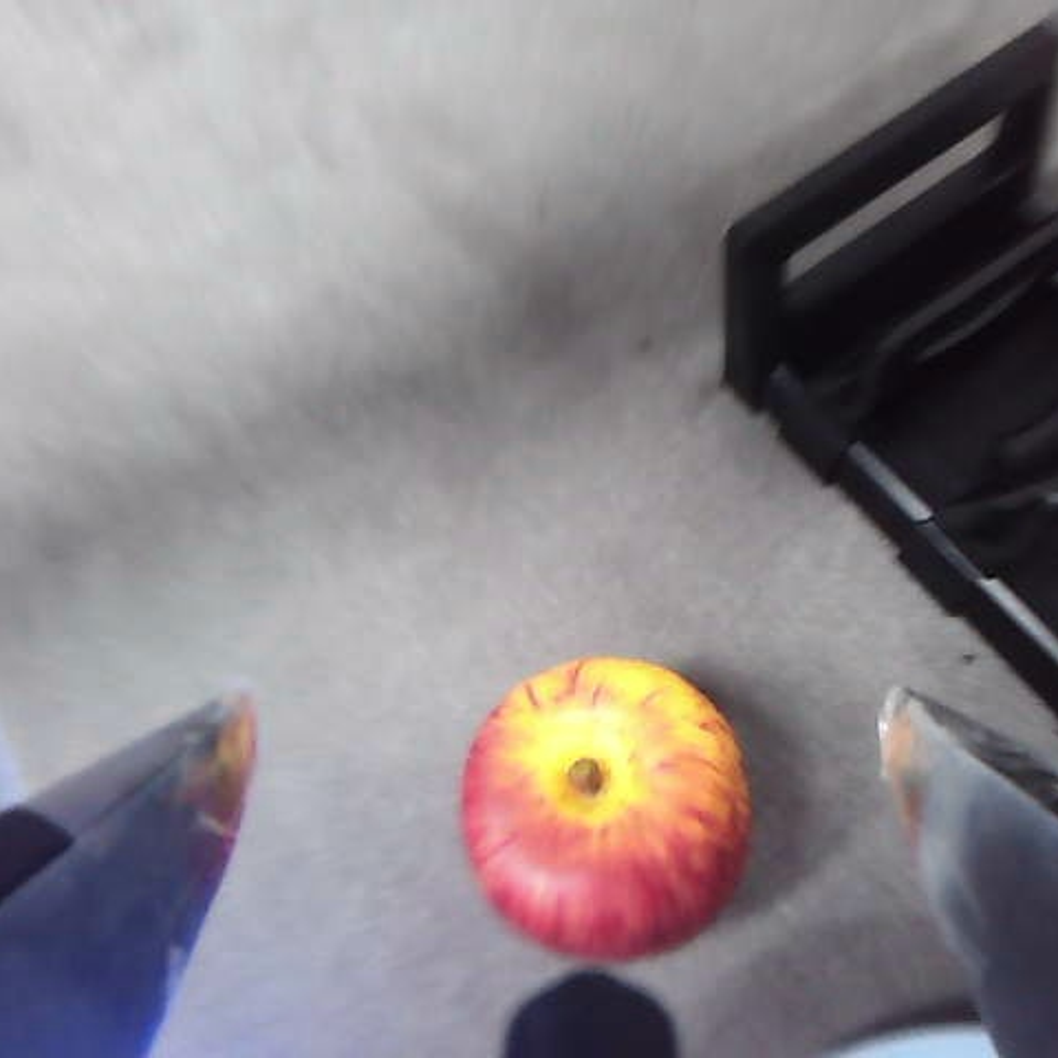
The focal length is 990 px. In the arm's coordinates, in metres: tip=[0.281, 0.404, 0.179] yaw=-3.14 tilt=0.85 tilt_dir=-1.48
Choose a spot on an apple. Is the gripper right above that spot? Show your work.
Apple: at (602, 801)
Spot straight below the gripper: (612, 837)
Error right in the picture ≈ -0.003 m
Error up in the picture ≈ 0.008 m
Picture right, in the arm's axes = (cos(yaw), sin(yaw)) = (cos(-3.14), sin(-3.14)) = (-1.000, -0.002)
Picture up, in the arm's axes = (-sin(yaw), cos(yaw)) = (0.002, -1.000)
Move = error right × picture right + error up × picture up = -0.003 × (-1.000, -0.002) + 0.008 × (0.002, -1.000) = (0.003, -0.008) m
Goal = tip + move = (0.281, 0.404) + (0.003, -0.008) = (0.284, 0.396) m
Length of the move = √(0.003² + (-0.008)²) = 0.009 m
Lined up (within 0.02 m)? 0.009 < 0.02, so yes
